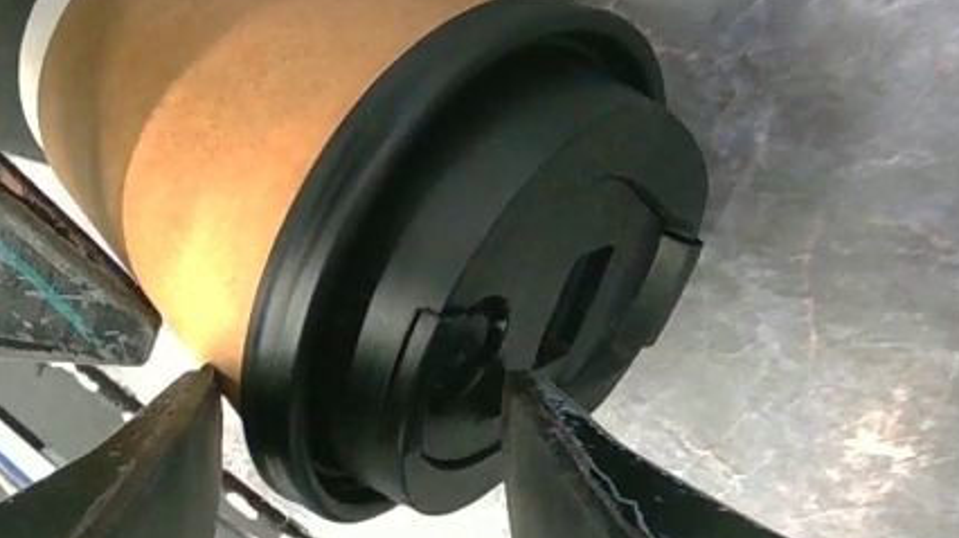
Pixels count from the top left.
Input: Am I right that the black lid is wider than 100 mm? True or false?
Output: False.
